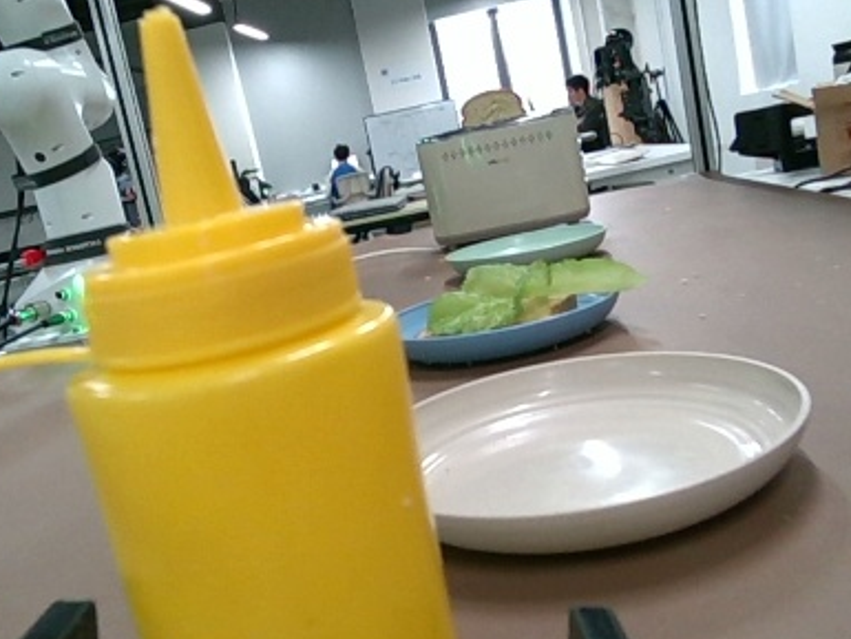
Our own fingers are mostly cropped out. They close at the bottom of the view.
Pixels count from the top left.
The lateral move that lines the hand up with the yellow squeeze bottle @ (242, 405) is 0.009 m to the left.
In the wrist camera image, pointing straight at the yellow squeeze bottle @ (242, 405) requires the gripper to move up.
